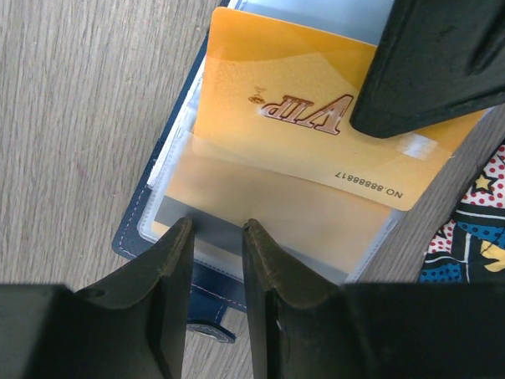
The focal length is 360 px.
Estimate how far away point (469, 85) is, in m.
0.09
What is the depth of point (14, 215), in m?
0.17
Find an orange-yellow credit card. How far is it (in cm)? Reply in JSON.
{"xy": [285, 69], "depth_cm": 11.6}
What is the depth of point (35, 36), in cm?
13.8
